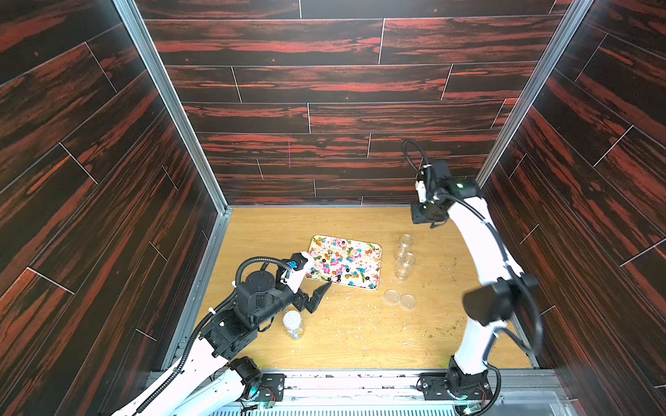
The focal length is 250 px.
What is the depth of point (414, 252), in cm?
105.0
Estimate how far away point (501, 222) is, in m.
0.992
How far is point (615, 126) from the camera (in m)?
0.592
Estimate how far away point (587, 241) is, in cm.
65.9
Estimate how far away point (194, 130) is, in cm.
95.0
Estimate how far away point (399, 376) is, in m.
0.780
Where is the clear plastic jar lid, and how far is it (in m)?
(391, 296), 0.934 m
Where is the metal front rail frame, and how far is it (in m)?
(353, 393), 0.744 m
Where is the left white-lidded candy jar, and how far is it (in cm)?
(292, 320), 76.3 cm
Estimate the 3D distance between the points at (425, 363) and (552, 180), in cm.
67.7
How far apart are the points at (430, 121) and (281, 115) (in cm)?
53.4
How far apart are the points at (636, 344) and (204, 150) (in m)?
1.398
